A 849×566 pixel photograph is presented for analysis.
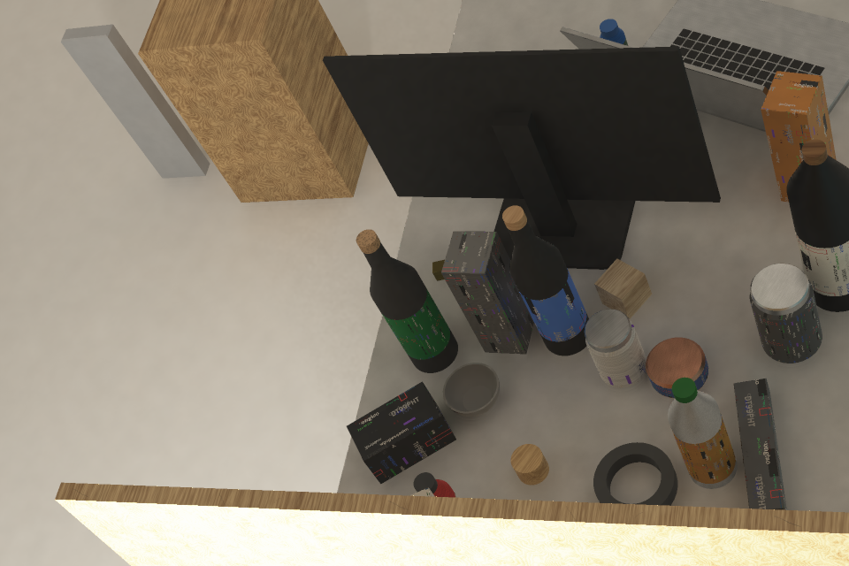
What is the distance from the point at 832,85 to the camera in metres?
2.26

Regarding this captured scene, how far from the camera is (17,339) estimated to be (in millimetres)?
3814

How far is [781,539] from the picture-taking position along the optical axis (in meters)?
1.26

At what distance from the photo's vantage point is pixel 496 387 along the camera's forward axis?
210.7 cm

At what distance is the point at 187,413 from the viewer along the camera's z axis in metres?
3.47

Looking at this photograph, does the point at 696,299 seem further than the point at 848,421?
Yes

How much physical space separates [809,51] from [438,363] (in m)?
0.79

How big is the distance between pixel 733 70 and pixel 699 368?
0.58 m

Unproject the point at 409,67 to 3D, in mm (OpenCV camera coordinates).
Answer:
(-22, -308, 2056)

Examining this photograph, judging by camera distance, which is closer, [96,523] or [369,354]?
[96,523]

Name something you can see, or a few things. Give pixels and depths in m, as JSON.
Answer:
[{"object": "cylinder", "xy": [530, 464], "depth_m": 2.014}, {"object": "monitor", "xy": [537, 135], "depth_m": 2.088}]

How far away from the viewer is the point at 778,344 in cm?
197.3

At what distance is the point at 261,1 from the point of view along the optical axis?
3340mm

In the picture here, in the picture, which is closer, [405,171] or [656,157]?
[656,157]

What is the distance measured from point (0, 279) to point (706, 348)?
247.1 centimetres

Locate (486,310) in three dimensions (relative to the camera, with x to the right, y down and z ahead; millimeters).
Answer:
(91, 40, 2090)

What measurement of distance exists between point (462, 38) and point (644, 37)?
0.34 meters

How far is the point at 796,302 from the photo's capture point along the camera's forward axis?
6.253 feet
